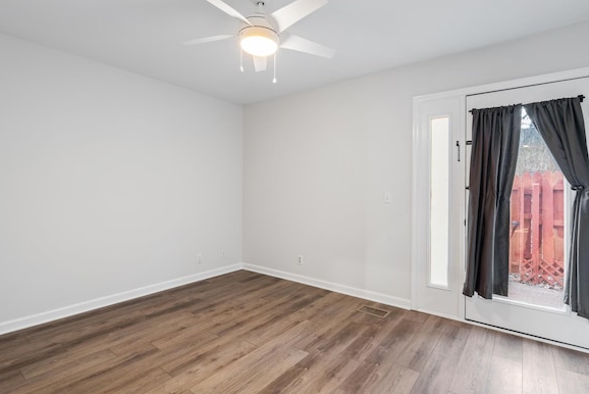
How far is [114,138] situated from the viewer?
368cm

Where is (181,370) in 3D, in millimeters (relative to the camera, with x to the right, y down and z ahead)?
(-868, 1334, 2330)

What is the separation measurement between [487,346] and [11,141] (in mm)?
4853

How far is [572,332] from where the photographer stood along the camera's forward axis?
258cm

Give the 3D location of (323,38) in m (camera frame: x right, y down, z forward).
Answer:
(0.28, -1.54, 2.89)

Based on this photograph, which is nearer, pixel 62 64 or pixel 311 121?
pixel 62 64

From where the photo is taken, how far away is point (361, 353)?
8.35ft

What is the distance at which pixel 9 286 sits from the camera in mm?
2947

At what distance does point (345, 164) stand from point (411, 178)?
90cm

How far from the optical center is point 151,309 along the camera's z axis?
3.50m

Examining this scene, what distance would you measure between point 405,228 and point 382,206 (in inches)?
14.7

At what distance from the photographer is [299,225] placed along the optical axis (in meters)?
4.56

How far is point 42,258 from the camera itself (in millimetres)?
3143

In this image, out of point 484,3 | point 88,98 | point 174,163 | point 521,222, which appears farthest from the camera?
point 174,163

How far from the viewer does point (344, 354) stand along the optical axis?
8.31ft

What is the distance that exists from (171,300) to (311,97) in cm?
333

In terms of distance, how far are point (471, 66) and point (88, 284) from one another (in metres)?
4.83

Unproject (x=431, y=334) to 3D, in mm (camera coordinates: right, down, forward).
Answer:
(1323, 1321, 2871)

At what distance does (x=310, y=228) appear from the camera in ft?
14.5

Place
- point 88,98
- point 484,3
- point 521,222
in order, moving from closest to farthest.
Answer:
point 484,3 → point 521,222 → point 88,98

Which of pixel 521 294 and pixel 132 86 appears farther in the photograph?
pixel 132 86

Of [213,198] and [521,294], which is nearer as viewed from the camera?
[521,294]

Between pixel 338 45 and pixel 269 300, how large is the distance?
119 inches
